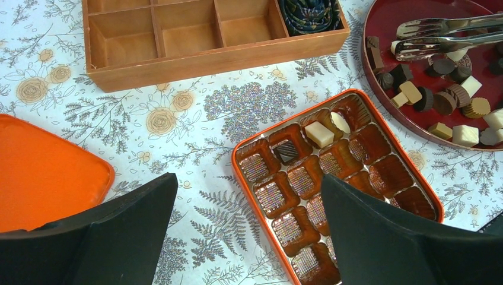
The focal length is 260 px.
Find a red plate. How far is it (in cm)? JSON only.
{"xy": [392, 12], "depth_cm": 41.9}
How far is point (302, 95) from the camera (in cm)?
36.8
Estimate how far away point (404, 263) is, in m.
0.07
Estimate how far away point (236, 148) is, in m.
0.28
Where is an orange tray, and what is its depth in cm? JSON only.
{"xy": [365, 158], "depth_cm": 32.7}
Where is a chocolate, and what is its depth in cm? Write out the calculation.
Location: (423, 106)
Endpoints: (422, 111), (427, 88)
Size in the image = √((427 - 422)² + (111 - 88)²) = 24 px
Real size ≈ 3.2 cm
Distance = focal length · real size / size in the image = 260 · 3.2 / 24 = 34.7 cm
